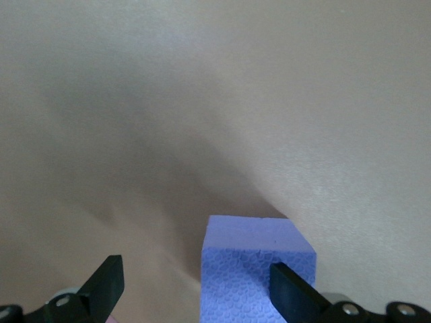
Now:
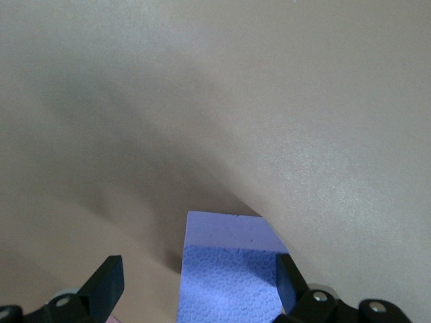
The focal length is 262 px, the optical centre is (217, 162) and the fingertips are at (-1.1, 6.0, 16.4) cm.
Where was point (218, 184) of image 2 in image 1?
[238, 185]
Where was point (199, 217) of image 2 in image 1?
[220, 221]
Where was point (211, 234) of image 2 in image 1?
[232, 236]
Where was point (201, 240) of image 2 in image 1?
[220, 242]
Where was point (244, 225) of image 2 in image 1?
[268, 227]
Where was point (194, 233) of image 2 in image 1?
[214, 235]
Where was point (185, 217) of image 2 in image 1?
[205, 221]
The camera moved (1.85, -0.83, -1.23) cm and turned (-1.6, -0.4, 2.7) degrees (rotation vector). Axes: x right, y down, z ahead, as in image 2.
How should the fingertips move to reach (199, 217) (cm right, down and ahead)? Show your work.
Same point in image 1: (220, 221)
Lens distortion: small
With the camera's turn undone = (220, 221) rotated by (1.6, 0.4, -2.7) degrees = (224, 213)
Shift in x = 224 - 199 = 25 px
Pixels from centre = 224 - 217 = 7 px
Depth = (focal length * move right - pixels from centre * move ahead) / shift = (262 * 1.85 - 7 * (-1.23)) / 25 = (484.7 - (-8.61)) / 25 = 493.31 / 25 = 19.7 cm
Right of the camera = (x - centre x) * depth / focal length = (199 - 217) * 19.7 / 262 = -1.4 cm
Down from the camera = (y - centre y) * depth / focal length = (217 - 162) * 19.7 / 262 = 4.1 cm
Offset = (right, down, depth) - fingertips = (-1.4, 4.1, 19.7) - (-1.1, 6.0, 16.4) = (-0.3, -1.9, 3.3) cm
Between the fingers? no
